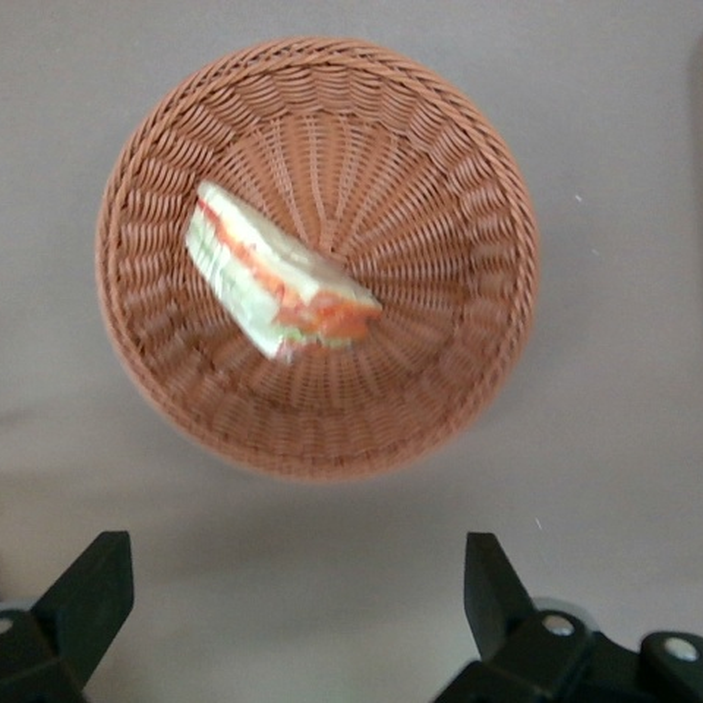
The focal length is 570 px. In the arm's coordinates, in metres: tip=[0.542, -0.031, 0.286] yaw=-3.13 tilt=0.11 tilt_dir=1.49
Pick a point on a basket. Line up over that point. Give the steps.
Basket: pixel (336, 135)
Where the gripper would land: (330, 326)
Offset right in the image ≈ 0.007 m
Offset up in the image ≈ 0.137 m
Image right, in the arm's axes = (cos(yaw), sin(yaw)) = (cos(-3.13), sin(-3.13)) = (-1.000, -0.012)
Image up, in the arm's axes = (-sin(yaw), cos(yaw)) = (0.012, -1.000)
Move = offset right × image right + offset up × image up = 0.007 × (-1.000, -0.012) + 0.137 × (0.012, -1.000) = (-0.005, -0.137) m
Target = tip + move = (0.542, -0.031) + (-0.005, -0.137) = (0.537, -0.168) m
Distance to move = √((-0.005)² + (-0.137)²) = 0.137 m
Already lined up (within 0.02 m)? 0.137 ≥ 0.02, so no
